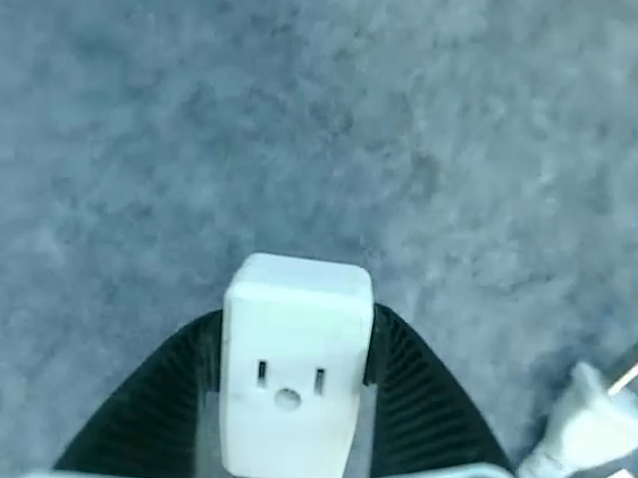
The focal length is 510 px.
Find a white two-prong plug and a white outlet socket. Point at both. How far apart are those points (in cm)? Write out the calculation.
White two-prong plug: pixel (595, 419), depth ≈ 12.5 cm
White outlet socket: pixel (296, 374), depth ≈ 11.2 cm
Gap across the image ≈ 7.3 cm
Depth gap = 12.5 − 11.2 = 1.3 cm
Total distance = √(gap across the image² + depth gap²) = √(7.3² + 1.3²) = 7.4 cm
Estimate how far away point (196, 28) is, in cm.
12.2
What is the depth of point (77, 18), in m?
0.123
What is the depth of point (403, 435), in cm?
8.7
